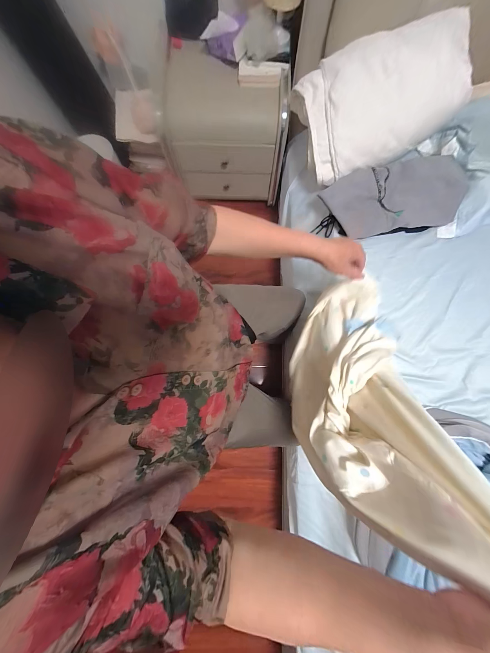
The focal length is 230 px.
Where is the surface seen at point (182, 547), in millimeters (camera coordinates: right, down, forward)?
(-64, 228, 240)

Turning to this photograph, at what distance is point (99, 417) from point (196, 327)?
0.470 ft

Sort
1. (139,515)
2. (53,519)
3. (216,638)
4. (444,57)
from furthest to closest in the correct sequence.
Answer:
(216,638), (444,57), (139,515), (53,519)

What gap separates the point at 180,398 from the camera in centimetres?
28.9

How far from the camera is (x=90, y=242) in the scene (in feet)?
0.634

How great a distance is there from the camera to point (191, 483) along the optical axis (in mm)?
268

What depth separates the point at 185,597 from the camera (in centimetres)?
22.4

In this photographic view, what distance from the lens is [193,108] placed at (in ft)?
3.102

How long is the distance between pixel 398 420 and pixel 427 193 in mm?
666

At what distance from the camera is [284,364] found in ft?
2.512

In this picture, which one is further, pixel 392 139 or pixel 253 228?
pixel 392 139

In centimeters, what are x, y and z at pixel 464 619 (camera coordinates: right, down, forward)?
(16.4, 21.9, 17.4)

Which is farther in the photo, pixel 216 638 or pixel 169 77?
pixel 169 77

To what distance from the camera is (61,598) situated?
0.163 meters

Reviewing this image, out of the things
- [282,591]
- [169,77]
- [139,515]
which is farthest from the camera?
[169,77]

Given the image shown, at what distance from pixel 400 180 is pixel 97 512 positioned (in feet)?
3.021

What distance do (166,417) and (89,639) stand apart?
165mm

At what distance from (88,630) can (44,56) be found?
67.82 inches

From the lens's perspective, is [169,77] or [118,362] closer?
[118,362]

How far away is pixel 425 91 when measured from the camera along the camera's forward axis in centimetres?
57.1

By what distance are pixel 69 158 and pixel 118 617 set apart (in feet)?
1.252

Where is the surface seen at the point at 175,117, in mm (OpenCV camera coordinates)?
(-304, -906, 1013)

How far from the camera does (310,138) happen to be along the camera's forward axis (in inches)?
26.79
